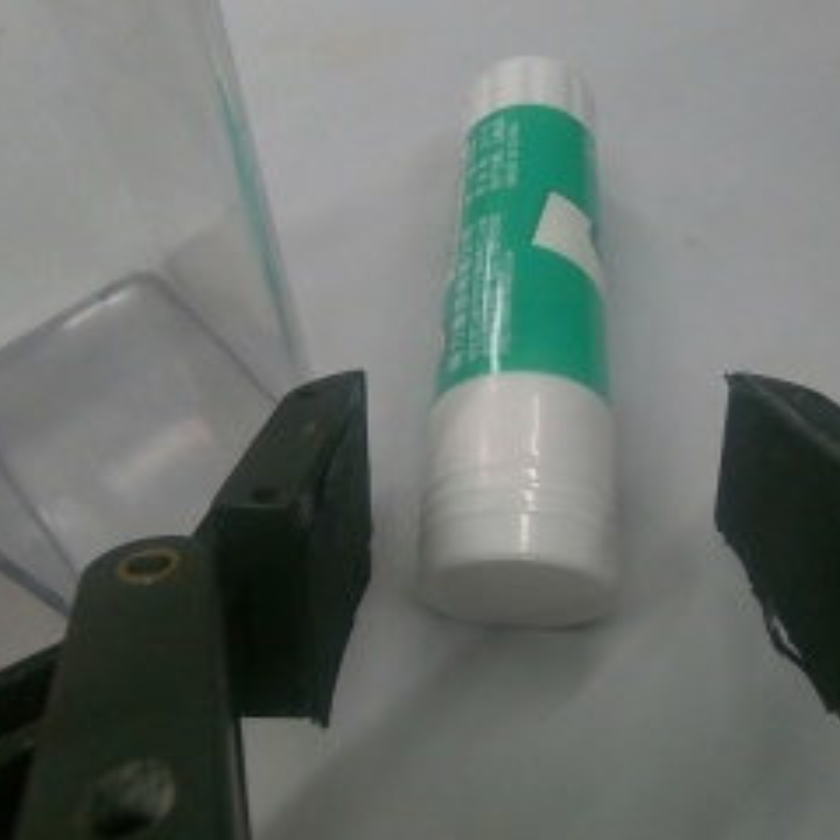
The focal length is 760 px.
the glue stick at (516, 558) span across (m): 0.022
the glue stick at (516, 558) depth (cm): 8.7
